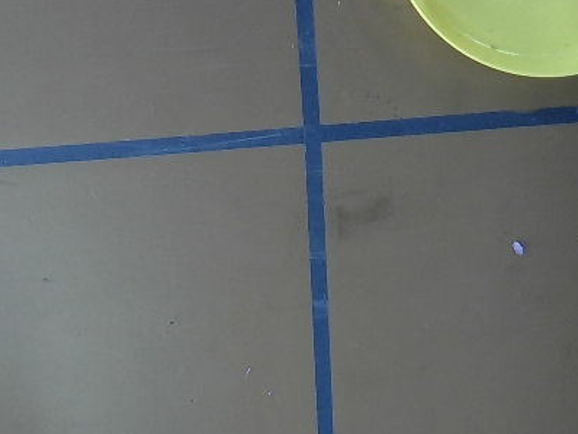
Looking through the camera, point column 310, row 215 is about 410 mm away.
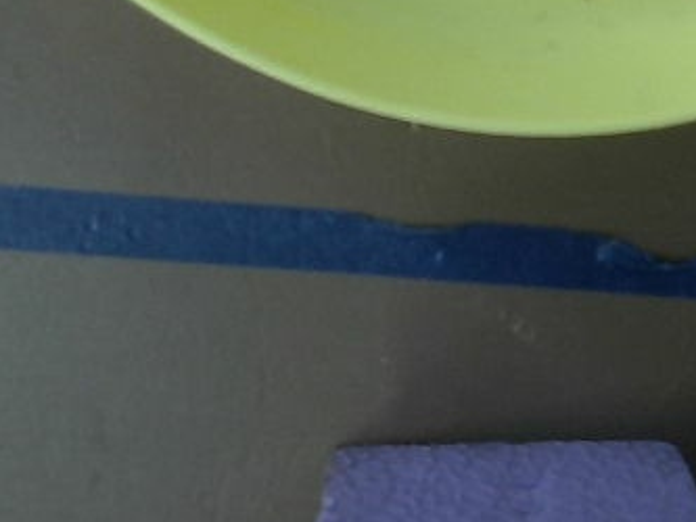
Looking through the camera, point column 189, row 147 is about 155 mm away.
